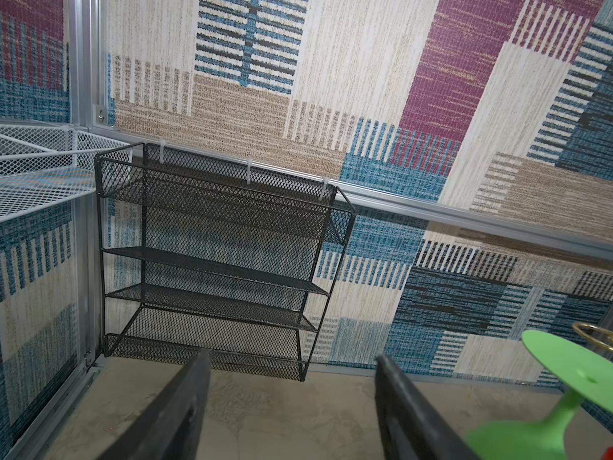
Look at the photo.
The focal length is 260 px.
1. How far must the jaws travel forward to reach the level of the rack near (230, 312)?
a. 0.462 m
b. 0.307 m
b
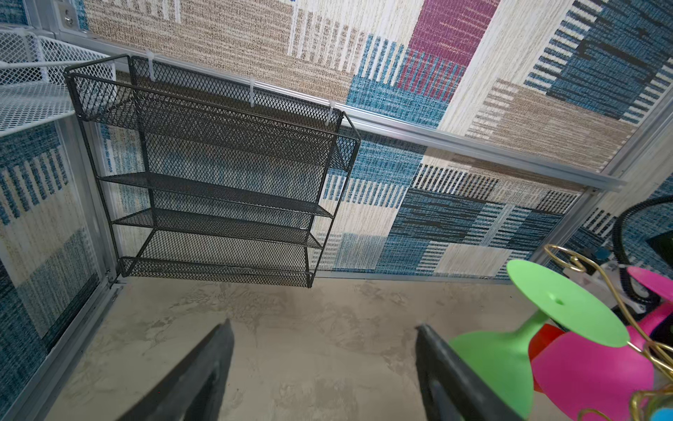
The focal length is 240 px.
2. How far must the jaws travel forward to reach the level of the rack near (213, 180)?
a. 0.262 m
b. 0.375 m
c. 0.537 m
b
